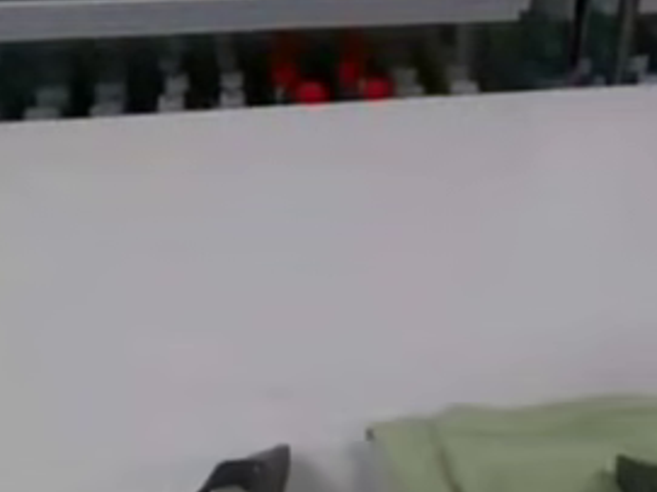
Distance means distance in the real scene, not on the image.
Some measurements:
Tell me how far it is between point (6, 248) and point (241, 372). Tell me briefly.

Straight line: 12.2 cm.

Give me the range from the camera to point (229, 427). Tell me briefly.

Maybe 24.1 cm.

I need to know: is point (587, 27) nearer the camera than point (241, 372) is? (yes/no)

No.

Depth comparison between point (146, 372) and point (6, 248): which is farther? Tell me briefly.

I think point (6, 248).

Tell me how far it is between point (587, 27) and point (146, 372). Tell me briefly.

About 71.2 cm.

